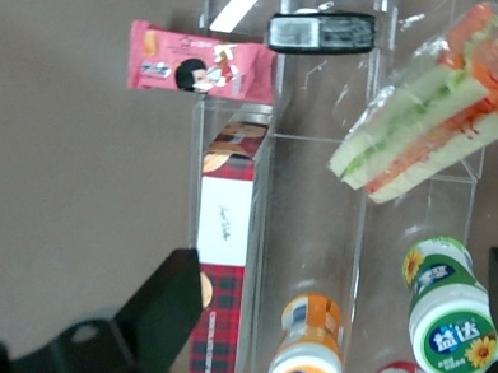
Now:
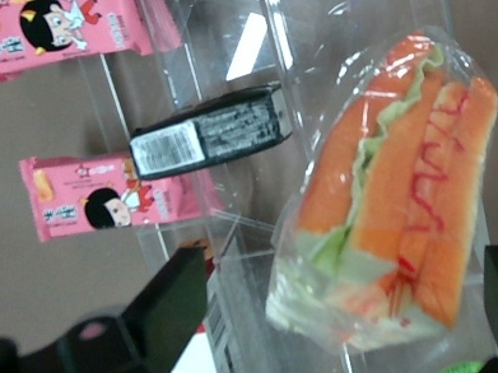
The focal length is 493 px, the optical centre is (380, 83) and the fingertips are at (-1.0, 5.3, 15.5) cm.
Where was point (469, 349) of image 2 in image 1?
[449, 228]
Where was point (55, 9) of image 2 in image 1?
out of view
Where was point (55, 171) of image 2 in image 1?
[164, 35]
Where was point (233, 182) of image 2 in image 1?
[282, 89]
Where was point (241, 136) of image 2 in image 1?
[347, 39]
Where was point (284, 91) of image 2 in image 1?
[379, 20]
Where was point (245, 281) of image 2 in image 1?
[270, 156]
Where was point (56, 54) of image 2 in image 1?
out of view
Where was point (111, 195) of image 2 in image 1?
[200, 66]
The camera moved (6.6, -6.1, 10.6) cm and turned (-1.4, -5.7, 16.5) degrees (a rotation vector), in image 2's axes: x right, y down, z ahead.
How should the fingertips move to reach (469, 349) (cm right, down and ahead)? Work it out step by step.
Same point in image 1: (449, 228)
Lens distortion: small
Without the rotation = (449, 228) rotated by (1.4, 5.7, -16.5) degrees = (536, 185)
Shift in y = 185 − 349 = -164 px
Pixels from centre = 185 − 83 = 102 px
Depth = (focal length × move down − pixels from centre × move ahead) ÷ shift = (493 × (-6.1) − 102 × 10.6) ÷ (-164) = (-3007.3 − 1081.2) ÷ (-164) = -4088.5 ÷ (-164) = 24.9 cm
Right of the camera ≈ 4.6 cm
Down from the camera ≈ 13.6 cm
From the fingertips = (right, down, depth) − fingertips = (4.6, 13.6, 24.9) − (-1.0, 5.3, 15.5) = (5.6, 8.3, 9.4) cm
Between the fingers? no
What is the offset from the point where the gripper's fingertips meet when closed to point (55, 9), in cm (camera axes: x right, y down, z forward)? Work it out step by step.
Same point in image 1: out of view, so can't triangulate
Estimated depth ≈ 29.1 cm
Right of the camera ≈ -19.4 cm
Down from the camera ≈ -4.4 cm
From the fingertips = (right, down, depth) − fingertips = (-19.4, -4.4, 29.1) − (-1.0, 5.3, 15.5) = (-18.4, -9.7, 13.6) cm
Between the fingers? no
